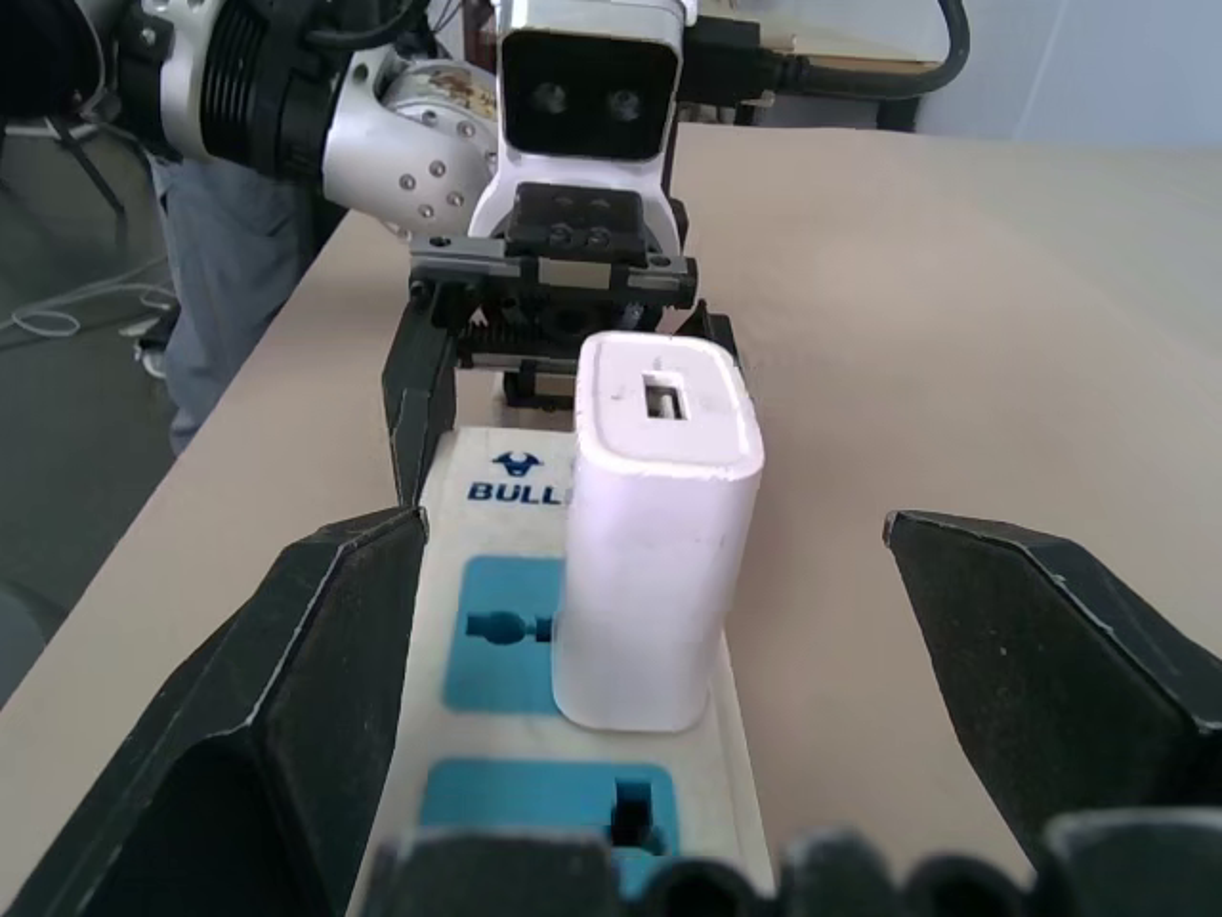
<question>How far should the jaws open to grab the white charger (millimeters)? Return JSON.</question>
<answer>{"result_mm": 23}</answer>
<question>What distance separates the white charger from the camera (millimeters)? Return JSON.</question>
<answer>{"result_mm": 91}</answer>
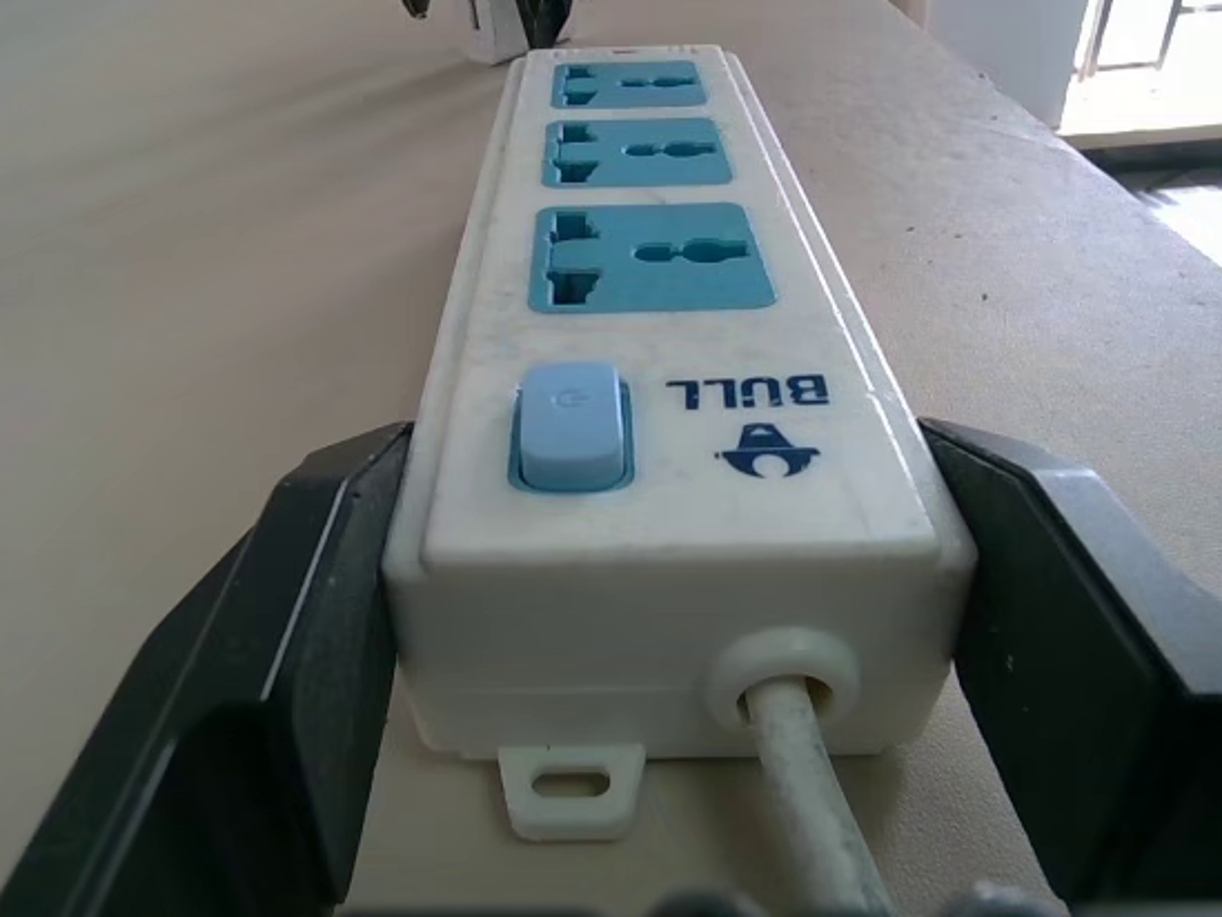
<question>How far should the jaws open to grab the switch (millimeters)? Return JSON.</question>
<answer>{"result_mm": 10}</answer>
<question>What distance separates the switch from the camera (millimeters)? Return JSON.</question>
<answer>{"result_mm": 93}</answer>
